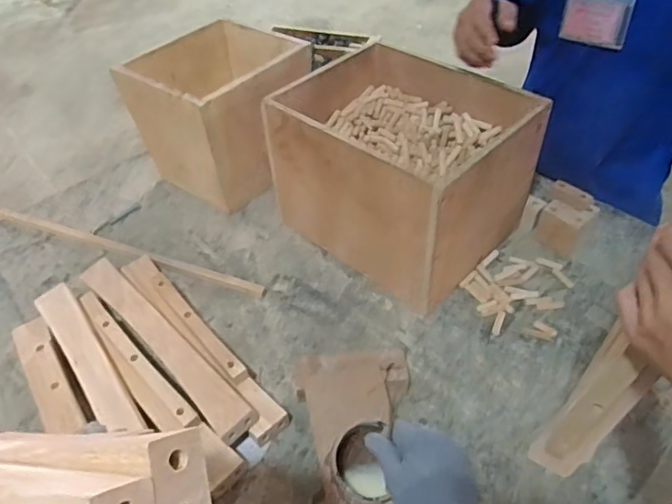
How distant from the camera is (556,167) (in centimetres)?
94.5

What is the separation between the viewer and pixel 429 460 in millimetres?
473

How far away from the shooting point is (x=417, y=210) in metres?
0.658

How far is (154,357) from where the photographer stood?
69.6 cm

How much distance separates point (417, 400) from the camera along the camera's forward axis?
2.246 ft

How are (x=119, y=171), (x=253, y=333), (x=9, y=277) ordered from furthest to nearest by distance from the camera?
(x=119, y=171)
(x=9, y=277)
(x=253, y=333)

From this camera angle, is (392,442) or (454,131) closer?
(392,442)

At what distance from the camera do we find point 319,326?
0.774 m

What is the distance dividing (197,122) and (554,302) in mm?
599

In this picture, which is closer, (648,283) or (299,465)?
(648,283)

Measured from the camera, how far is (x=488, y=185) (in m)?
0.705

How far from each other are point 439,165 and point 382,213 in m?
0.166

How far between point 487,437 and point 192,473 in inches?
19.18

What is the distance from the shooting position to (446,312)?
2.576 feet

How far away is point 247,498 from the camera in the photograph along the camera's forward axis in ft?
2.006

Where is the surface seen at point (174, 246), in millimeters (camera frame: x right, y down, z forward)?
(-279, -10, 918)

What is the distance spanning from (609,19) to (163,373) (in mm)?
801

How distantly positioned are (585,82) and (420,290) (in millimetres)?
444

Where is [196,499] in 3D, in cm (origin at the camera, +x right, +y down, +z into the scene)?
(-6.4, 11.4, 24.5)

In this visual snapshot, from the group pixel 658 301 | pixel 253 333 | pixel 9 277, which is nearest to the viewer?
pixel 658 301

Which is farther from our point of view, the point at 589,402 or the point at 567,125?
the point at 567,125

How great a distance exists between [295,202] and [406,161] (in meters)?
0.189

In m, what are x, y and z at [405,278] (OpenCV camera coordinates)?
(0.099, 0.037, 0.754)
